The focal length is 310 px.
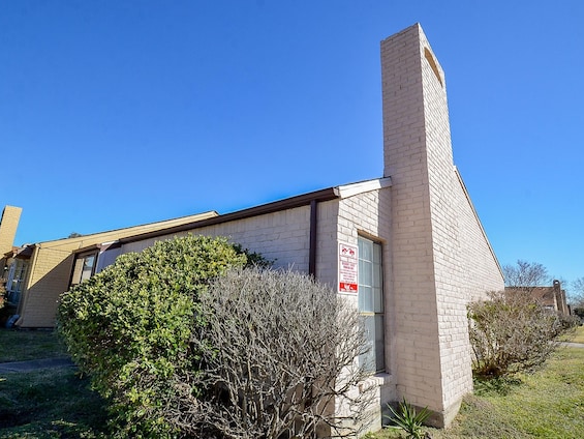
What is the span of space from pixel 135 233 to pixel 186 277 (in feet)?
38.7

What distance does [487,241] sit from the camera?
45.3 ft

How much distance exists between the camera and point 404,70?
7.00 metres

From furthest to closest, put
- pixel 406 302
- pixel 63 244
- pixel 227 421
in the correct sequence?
1. pixel 63 244
2. pixel 406 302
3. pixel 227 421

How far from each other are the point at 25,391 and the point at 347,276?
609 cm

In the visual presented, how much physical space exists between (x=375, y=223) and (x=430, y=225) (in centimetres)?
106

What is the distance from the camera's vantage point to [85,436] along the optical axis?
417cm

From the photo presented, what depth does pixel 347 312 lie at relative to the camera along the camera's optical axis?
4029 mm

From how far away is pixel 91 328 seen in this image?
3.73 metres

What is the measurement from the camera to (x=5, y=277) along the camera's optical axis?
17884mm

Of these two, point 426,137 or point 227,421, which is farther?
point 426,137

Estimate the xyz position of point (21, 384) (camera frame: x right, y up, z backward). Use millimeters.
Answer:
(-5107, -3122, -6189)

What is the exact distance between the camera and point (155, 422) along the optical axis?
10.9 ft

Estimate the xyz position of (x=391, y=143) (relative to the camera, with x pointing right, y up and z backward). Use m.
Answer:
(2.18, 1.66, -6.78)

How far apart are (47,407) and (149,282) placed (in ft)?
10.7

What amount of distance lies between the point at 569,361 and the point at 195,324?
13.5 meters

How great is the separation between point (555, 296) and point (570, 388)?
88.8 ft

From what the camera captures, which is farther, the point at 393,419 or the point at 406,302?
the point at 406,302

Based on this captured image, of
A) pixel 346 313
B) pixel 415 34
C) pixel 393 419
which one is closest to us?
pixel 346 313

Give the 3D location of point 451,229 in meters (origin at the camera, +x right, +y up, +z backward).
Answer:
(3.54, -0.22, -6.80)

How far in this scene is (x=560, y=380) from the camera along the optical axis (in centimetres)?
796

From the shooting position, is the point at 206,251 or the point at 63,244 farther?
the point at 63,244

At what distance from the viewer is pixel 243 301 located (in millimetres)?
3725
